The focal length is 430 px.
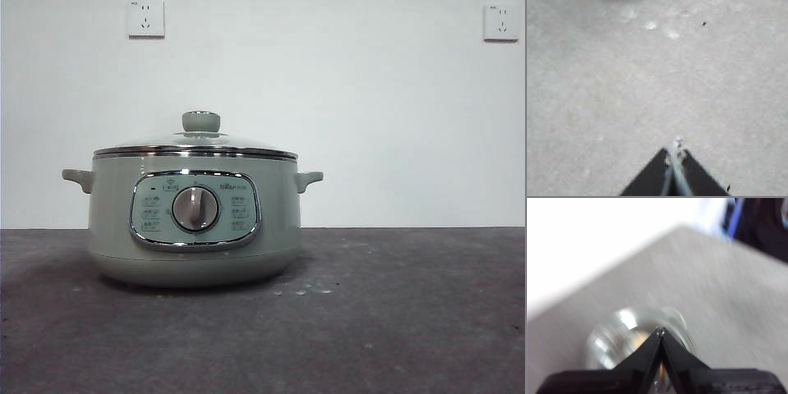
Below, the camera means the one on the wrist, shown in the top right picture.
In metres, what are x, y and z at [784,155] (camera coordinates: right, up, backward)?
(0.115, -0.052, -0.387)

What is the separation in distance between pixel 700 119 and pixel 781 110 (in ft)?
0.253

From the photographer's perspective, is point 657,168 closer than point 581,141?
Yes

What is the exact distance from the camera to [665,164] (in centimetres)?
11.6

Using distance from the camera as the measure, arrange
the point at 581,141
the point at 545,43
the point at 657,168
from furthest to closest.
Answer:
the point at 545,43 → the point at 581,141 → the point at 657,168

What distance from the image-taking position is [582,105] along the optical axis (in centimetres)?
40.7

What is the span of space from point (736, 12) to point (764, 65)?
65mm

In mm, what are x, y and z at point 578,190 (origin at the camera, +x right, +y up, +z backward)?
(-69, -80, -381)

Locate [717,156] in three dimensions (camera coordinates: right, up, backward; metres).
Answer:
(0.055, -0.053, -0.388)

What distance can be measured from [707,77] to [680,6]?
84 mm

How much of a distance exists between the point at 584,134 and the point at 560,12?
132mm

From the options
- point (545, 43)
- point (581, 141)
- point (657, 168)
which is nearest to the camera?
point (657, 168)

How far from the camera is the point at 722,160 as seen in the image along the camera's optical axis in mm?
387

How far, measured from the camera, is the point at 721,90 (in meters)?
0.410

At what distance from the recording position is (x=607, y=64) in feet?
1.382

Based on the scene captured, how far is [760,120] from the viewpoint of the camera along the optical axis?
0.398m

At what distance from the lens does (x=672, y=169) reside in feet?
0.374

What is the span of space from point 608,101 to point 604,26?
0.081 metres

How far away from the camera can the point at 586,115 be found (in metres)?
0.404

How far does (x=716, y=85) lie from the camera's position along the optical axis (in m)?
0.411

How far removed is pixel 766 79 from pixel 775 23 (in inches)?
2.52
